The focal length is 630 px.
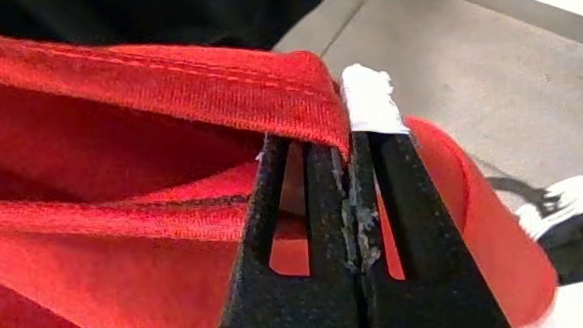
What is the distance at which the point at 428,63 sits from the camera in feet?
3.518

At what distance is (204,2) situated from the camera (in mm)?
472

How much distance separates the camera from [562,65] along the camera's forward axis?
939 mm

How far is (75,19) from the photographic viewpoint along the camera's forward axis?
17.44 inches

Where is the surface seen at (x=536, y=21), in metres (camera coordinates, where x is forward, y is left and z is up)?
(0.988, -0.390, 0.227)

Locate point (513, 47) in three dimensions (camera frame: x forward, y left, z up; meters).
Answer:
(0.995, -0.354, 0.187)

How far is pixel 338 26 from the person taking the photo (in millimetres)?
1213

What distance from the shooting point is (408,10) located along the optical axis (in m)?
1.139

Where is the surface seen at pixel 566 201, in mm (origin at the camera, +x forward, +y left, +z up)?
(566, -244, -32)

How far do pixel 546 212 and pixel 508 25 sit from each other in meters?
0.541

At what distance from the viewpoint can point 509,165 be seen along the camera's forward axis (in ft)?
3.040

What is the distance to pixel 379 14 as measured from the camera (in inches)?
46.13

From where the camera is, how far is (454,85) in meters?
1.029
